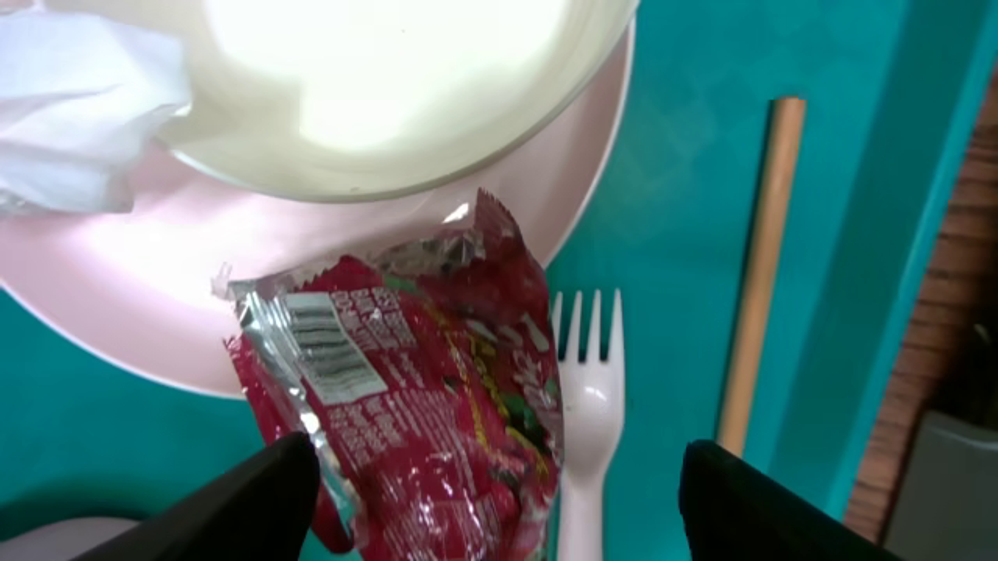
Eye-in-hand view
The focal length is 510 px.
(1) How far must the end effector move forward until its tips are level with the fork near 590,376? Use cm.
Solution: 4.8 cm
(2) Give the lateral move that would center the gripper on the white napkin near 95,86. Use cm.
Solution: left: 6.7 cm
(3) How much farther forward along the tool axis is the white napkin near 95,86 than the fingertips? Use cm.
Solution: 1.9 cm
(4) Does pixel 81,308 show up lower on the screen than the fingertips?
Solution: no
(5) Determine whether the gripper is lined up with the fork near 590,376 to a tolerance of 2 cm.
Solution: no
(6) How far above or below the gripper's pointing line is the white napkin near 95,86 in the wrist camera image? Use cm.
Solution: up: 6.5 cm
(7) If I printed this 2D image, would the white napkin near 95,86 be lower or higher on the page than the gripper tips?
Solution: higher
